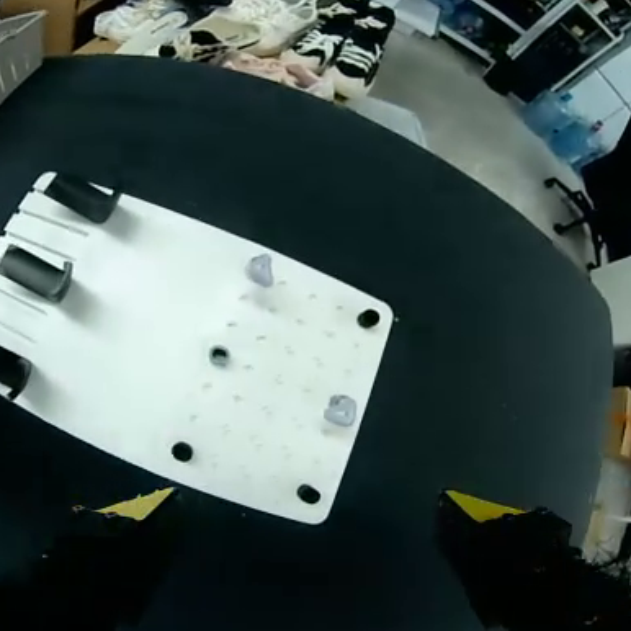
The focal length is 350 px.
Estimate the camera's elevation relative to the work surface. roughly 217 mm
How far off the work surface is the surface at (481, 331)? roughly 0 mm
